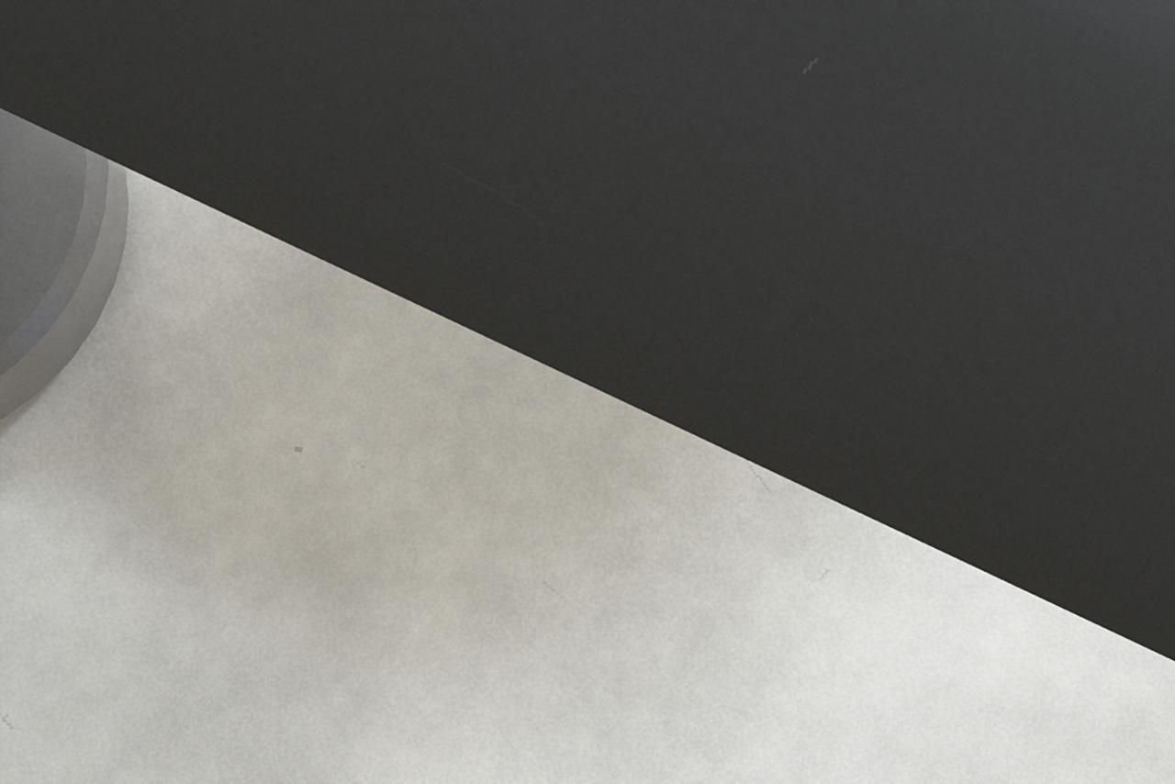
How far away from the viewer does the point at (79,288) sit? No need to be exact.

584mm

How far away from the viewer does the point at (248,52) sit? No need to be exact.

231mm

How far away from the viewer does the point at (91,154) sit? No need to be exact.

586mm

How far away from the viewer does the point at (641,238) sit? No need to be exact.

234mm

How far away from the viewer does the point at (942,561) sit? No need to be exact.

602mm

How far away from the viewer does the point at (839,242) sit? No need to be exact.

232mm

